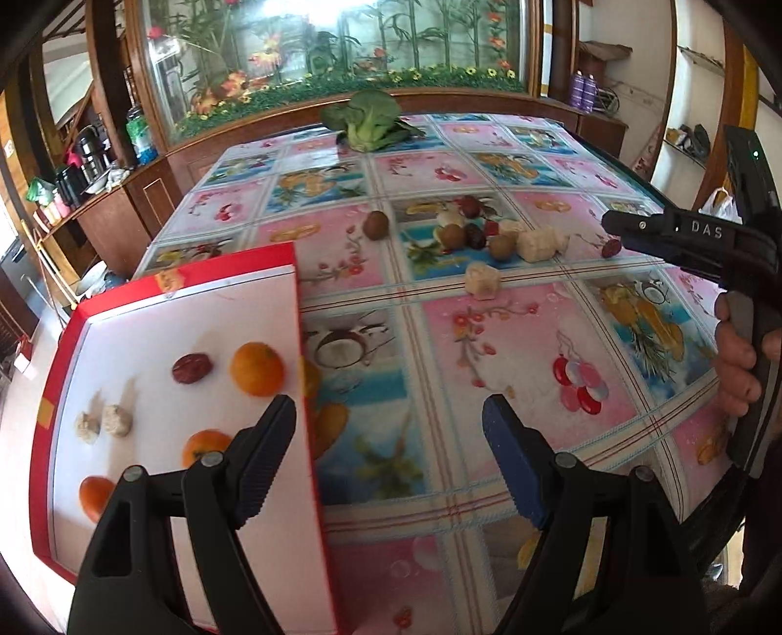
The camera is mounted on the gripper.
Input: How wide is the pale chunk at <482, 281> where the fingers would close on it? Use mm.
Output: 26 millimetres or so.
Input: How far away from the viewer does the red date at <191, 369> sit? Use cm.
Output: It's roughly 16 centimetres from the lens.
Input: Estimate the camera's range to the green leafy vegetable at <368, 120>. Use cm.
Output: I'd estimate 37 centimetres.
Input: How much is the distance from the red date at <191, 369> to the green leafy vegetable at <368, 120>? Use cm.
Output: About 40 centimetres, straight-line.
